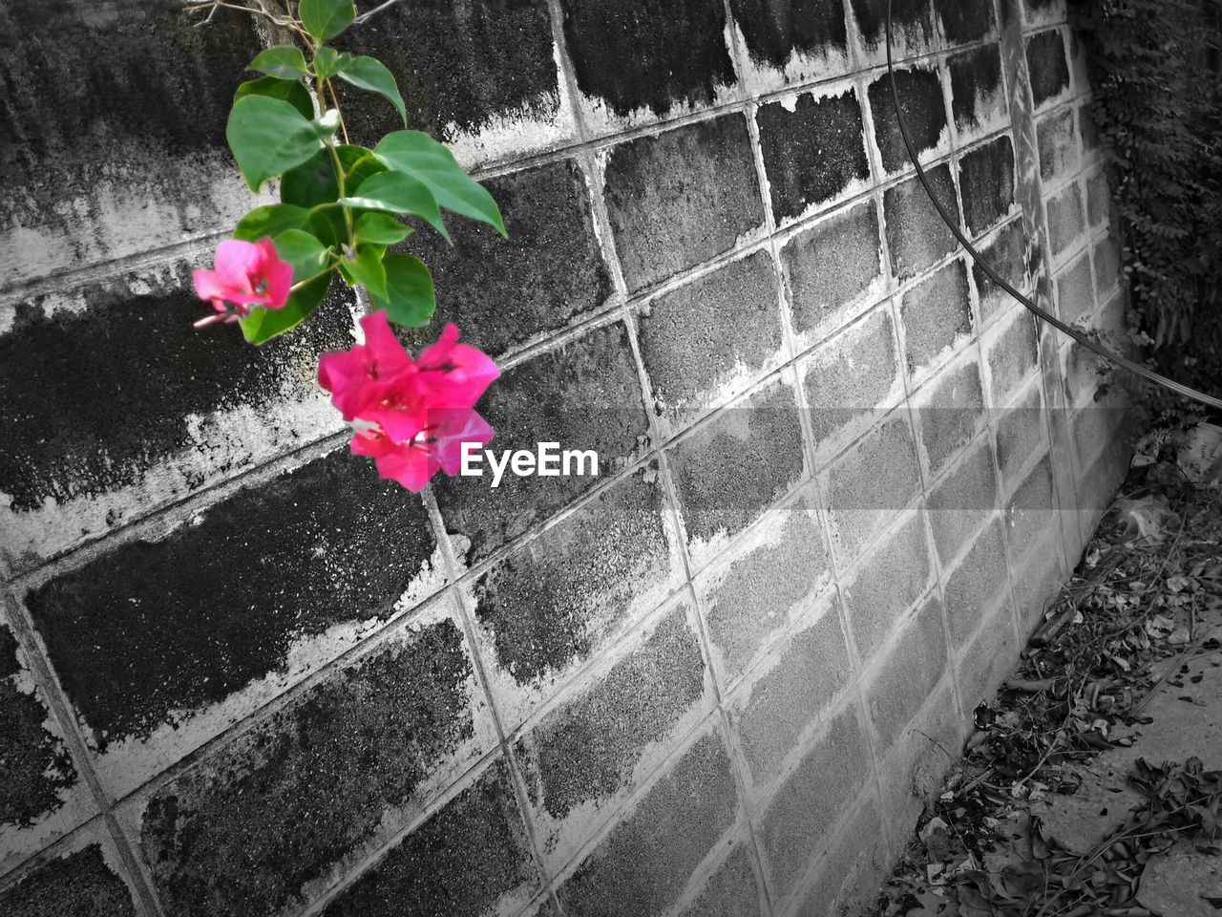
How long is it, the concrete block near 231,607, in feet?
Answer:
approximately 1.2 feet
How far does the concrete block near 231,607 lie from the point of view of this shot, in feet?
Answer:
approximately 4.0 feet
